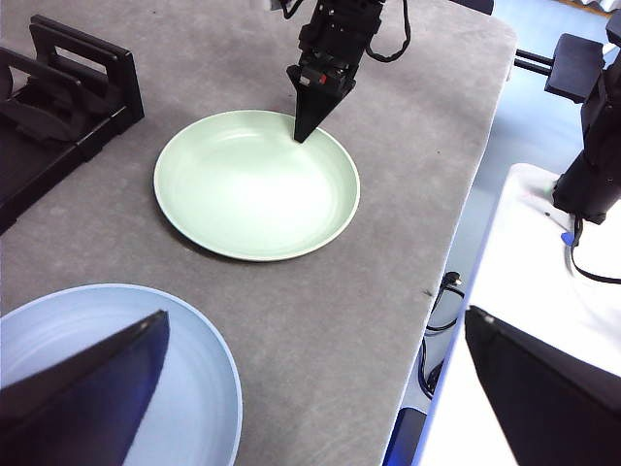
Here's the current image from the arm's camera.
From the spot at pixel (511, 318), how far is the spot at pixel (436, 156), in cm? Round it. Don't use digits.
twenty-one centimetres
How far away does the spot at pixel (458, 409) sit from the point where this was shot, in cm? Round it. Don't use digits.
thirty-five centimetres
need distance the spot at pixel (370, 361) to the spot at pixel (109, 225)
Report lengths in cm. Round it. Don't use digits.
twenty-six centimetres
How far is the spot at pixel (387, 270) to the spot at pixel (458, 409), in cm? Round it. Don't use digits.
thirteen centimetres
Who's closer to the camera, the spot at pixel (436, 156) or the spot at pixel (370, 361)?
the spot at pixel (370, 361)
From the camera's viewpoint, is the spot at pixel (511, 318) closer in than the spot at pixel (591, 202)? Return a boolean.
true
What's the z-distance of the spot at pixel (387, 270) from the camera, in cm? Round it. Don't use digits.
forty-two centimetres
What's the camera depth reading for the spot at pixel (109, 225), in cm? Round it. Don't use digits.
forty centimetres
